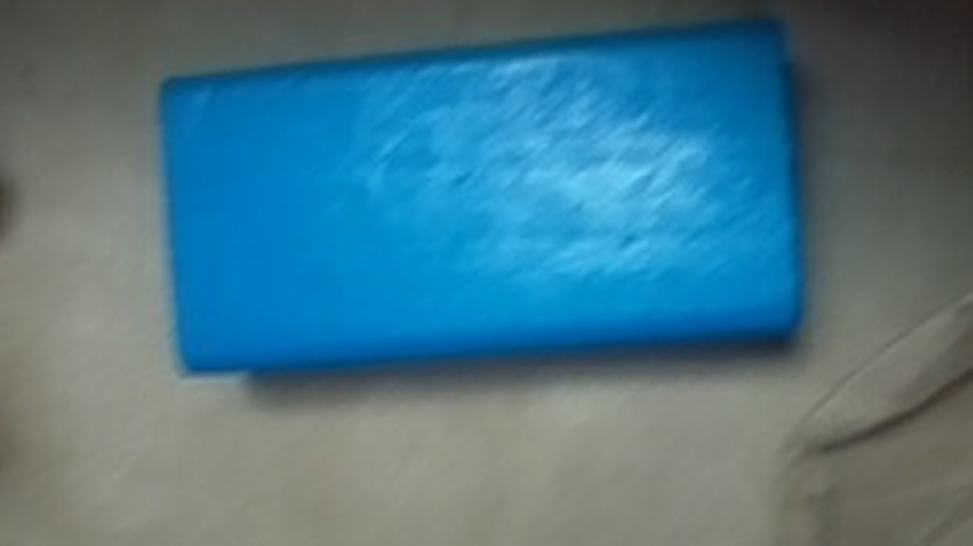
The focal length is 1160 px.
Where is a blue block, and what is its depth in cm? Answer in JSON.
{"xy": [481, 194], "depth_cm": 11.0}
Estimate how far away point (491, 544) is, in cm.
12.6
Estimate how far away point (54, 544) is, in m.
0.127
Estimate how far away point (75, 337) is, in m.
0.127
